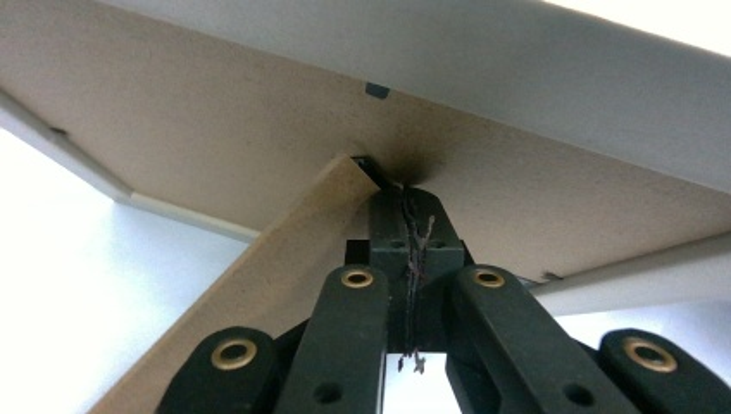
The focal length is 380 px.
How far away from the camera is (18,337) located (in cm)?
18.0

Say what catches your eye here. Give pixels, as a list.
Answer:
- brown back board (214, 130)
- fold-out stand strip (285, 250)

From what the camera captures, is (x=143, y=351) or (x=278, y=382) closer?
(x=278, y=382)

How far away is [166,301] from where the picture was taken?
20.2 cm

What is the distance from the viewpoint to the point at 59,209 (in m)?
0.225

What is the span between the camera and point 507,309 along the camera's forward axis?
2.50 inches

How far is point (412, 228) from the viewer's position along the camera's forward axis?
9.0cm

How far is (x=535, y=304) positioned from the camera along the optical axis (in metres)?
0.065

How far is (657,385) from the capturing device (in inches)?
2.00

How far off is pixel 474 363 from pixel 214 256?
190 mm

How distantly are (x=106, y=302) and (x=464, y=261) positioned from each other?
19.8 cm

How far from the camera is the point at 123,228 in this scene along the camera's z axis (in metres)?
0.224

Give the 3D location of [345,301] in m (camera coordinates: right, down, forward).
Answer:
(-0.004, 0.016, 0.066)

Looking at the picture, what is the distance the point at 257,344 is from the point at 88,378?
17.1cm

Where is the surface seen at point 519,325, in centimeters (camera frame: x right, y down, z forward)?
(2.5, 1.9, 6.0)

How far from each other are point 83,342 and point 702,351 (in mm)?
362

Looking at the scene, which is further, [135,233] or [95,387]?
[135,233]
